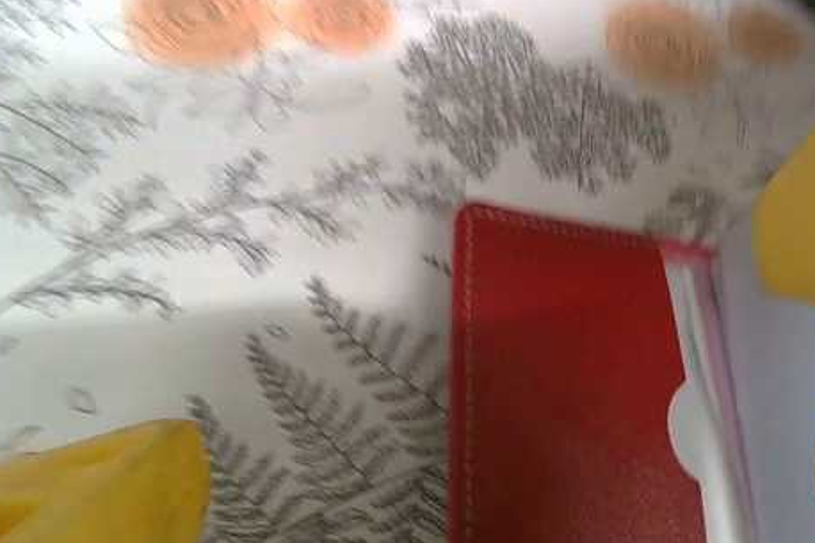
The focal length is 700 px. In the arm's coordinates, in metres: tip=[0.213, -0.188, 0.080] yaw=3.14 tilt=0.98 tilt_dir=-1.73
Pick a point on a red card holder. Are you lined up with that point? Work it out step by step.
Red card holder: pixel (575, 520)
Where the gripper would land if lowered straight down: (452, 494)
Gap right in the image ≈ 0.026 m
Gap up in the image ≈ -0.005 m
Image right, in the arm's axes = (cos(yaw), sin(yaw)) = (cos(3.14), sin(3.14)) = (-1.000, 0.002)
Image up, in the arm's axes = (-sin(yaw), cos(yaw)) = (-0.002, -1.000)
Move = gap right × image right + gap up × image up = 0.026 × (-1.000, 0.002) + (-0.005) × (-0.002, -1.000) = (-0.026, 0.005) m
Target = tip + move = (0.213, -0.188) + (-0.026, 0.005) = (0.187, -0.183) m
Distance to move = √((-0.026)² + 0.005²) = 0.026 m
Lined up (within 0.02 m)? 0.026 ≥ 0.02, so no
